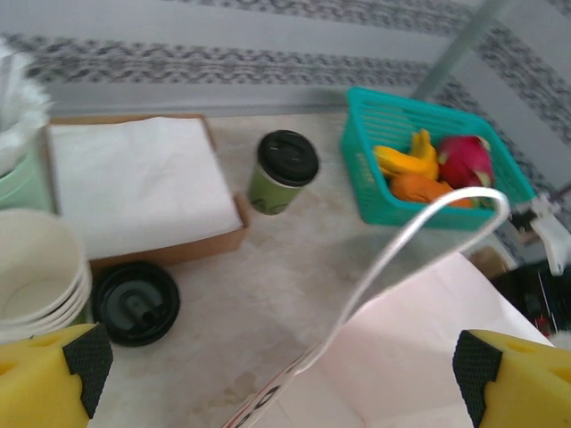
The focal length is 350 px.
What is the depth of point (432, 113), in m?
0.698
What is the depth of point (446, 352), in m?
0.286
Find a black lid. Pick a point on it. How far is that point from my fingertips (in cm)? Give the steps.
Where the fingertips would meet: at (282, 344), depth ≈ 9.4 cm
Black lid: at (136, 300), depth ≈ 38.7 cm
Ahead = object depth - fingertip depth = 38.7 - 9.4 = 29.3 cm
Right of the fingertips ≈ -16.0 cm
Down from the fingertips ≈ 5.9 cm
Straight-line distance = √(ahead² + right² + down²) = √(29.3² + (-16.0)² + 5.9²) = 33.9 cm
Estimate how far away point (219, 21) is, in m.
0.520
